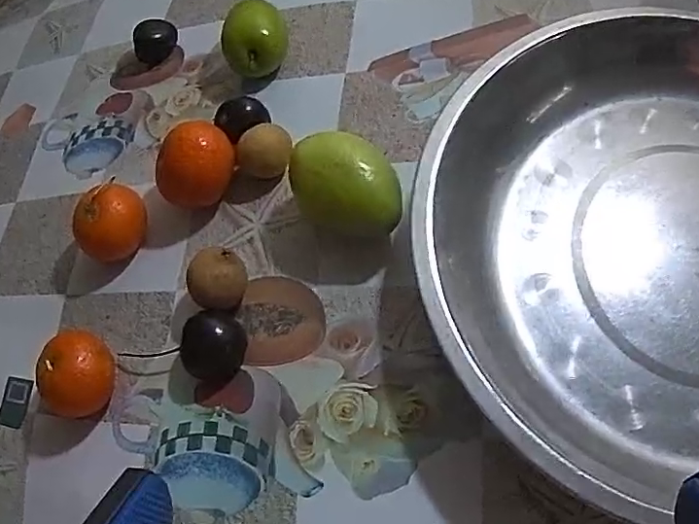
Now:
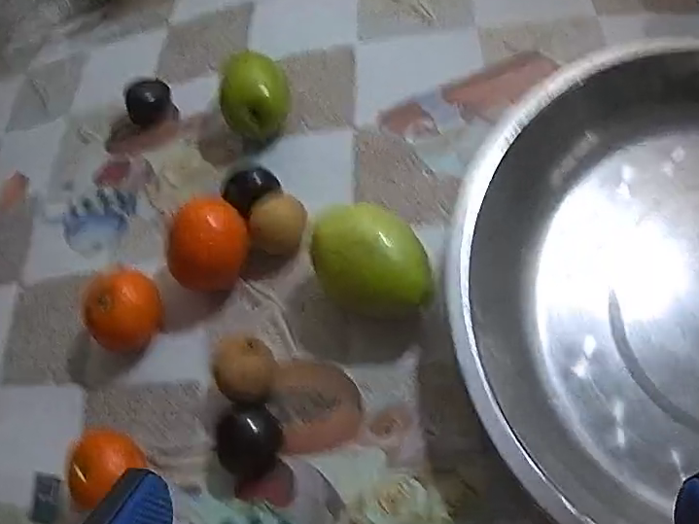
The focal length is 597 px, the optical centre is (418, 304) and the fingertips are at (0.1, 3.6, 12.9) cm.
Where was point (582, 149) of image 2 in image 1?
[556, 100]
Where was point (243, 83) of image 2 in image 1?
[245, 24]
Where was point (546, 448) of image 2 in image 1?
[503, 375]
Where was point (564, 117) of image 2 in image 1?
[540, 69]
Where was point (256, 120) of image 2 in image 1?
[254, 58]
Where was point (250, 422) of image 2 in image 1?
[216, 326]
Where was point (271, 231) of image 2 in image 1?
[257, 156]
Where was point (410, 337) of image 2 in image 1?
[377, 260]
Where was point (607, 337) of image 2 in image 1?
[568, 276]
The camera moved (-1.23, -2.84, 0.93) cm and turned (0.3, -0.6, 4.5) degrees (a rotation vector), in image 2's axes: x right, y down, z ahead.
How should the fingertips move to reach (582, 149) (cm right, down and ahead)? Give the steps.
Same point in image 1: (556, 100)
Lens distortion: too large to triangulate
Depth by eye ≈ 24.8 cm
Right of the camera ≈ 7.2 cm
Down from the camera ≈ -6.8 cm
Offset = (right, down, depth) − fingertips = (7.2, -6.8, 24.8) − (0.1, 3.6, 12.9) = (7.1, -10.4, 11.9) cm
Between the fingers? no
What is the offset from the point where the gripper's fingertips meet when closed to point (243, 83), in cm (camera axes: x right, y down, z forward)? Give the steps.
Same point in image 1: (245, 24)
Lens distortion: too large to triangulate
Depth by eye ≈ 26.6 cm
Right of the camera ≈ -8.5 cm
Down from the camera ≈ -10.7 cm
Offset = (right, down, depth) − fingertips = (-8.5, -10.7, 26.6) − (0.1, 3.6, 12.9) = (-8.6, -14.3, 13.7) cm
Between the fingers? no
